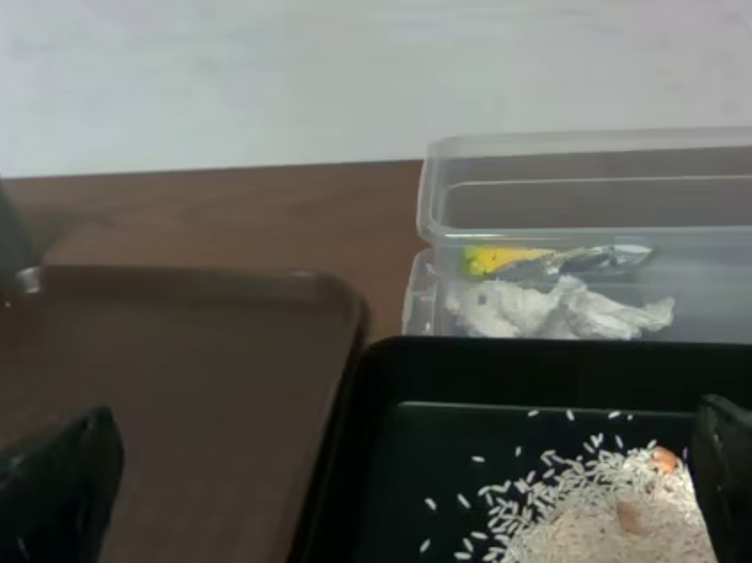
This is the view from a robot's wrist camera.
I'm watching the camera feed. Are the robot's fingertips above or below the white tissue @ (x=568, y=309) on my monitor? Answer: below
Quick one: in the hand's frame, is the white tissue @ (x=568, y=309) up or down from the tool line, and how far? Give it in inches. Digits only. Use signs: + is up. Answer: -4
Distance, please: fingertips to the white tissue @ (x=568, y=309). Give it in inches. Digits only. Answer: 9
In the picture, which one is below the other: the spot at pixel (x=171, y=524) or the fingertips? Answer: the spot at pixel (x=171, y=524)
